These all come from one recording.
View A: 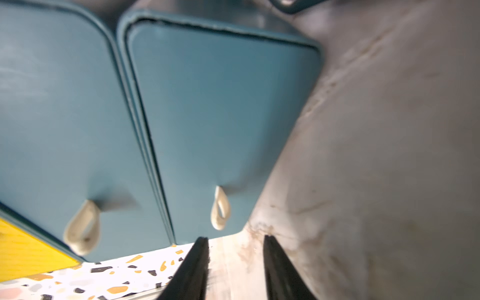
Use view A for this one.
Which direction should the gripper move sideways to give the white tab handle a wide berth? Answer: Right.
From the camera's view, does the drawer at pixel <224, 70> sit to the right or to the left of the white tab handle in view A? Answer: Right.
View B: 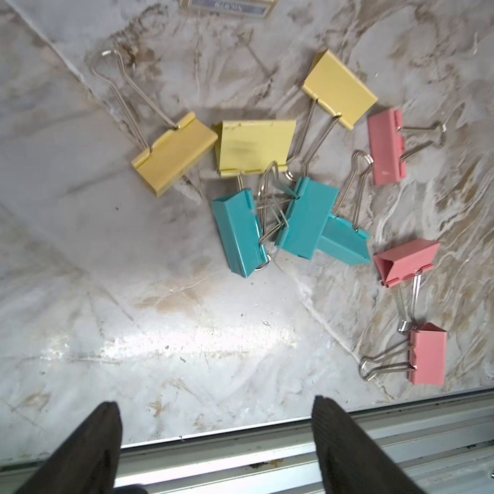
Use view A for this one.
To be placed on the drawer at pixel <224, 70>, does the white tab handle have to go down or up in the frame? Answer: Up.
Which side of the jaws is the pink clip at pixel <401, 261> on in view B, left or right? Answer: Right.
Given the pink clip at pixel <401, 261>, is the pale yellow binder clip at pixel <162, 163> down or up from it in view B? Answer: Up.
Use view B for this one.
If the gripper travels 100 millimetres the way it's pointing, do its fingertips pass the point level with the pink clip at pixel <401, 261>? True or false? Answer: False.
